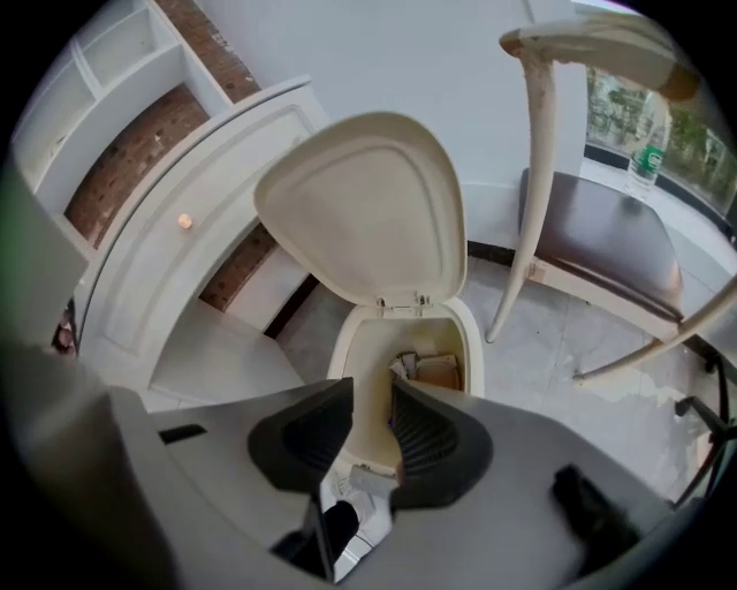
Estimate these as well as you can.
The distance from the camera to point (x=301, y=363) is 79.2 centimetres.
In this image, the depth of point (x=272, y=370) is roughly 62.3 centimetres.
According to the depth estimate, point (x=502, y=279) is 60.3 centimetres from the camera.
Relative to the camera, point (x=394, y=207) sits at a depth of 13.9 centimetres.
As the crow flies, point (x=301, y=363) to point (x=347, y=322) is 66.0 centimetres.
